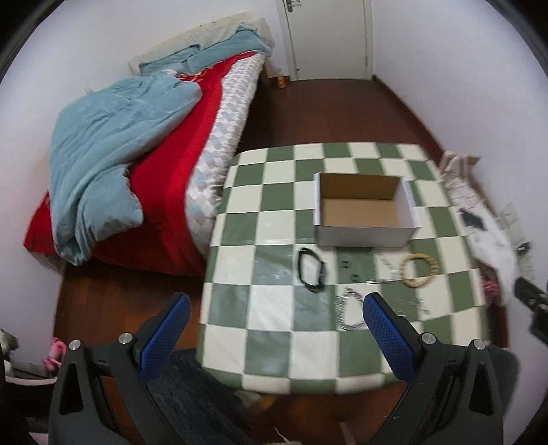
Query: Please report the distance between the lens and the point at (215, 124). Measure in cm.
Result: About 65.2cm.
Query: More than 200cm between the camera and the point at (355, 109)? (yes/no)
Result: No.
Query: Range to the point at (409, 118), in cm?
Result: About 125.7cm.
